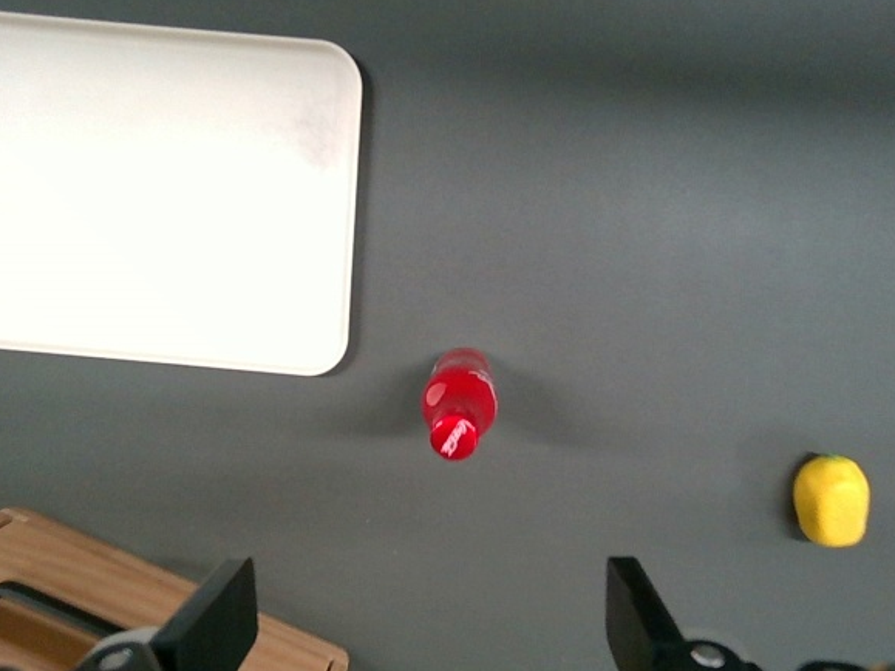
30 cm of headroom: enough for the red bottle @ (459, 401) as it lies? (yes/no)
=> yes
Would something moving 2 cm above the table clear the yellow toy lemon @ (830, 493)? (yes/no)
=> no
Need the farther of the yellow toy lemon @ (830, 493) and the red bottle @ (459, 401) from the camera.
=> the yellow toy lemon
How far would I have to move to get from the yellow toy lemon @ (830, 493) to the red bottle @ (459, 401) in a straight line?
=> 33.9 cm
